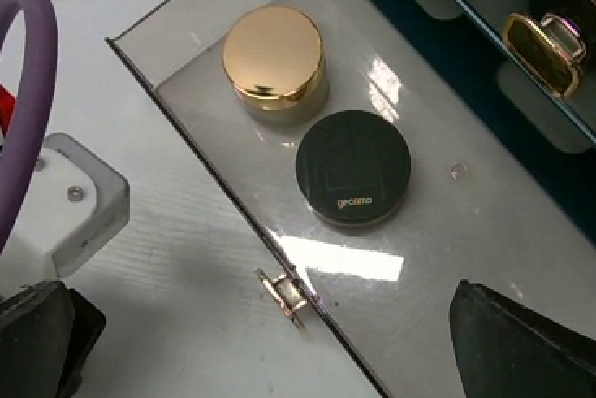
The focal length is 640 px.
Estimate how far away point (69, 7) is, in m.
0.428
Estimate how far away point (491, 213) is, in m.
0.360
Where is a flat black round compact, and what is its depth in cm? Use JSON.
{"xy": [353, 169], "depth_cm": 34.4}
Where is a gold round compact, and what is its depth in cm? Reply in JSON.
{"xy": [275, 57], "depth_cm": 34.4}
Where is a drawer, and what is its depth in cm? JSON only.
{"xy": [432, 249], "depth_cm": 36.0}
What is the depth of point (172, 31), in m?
0.414
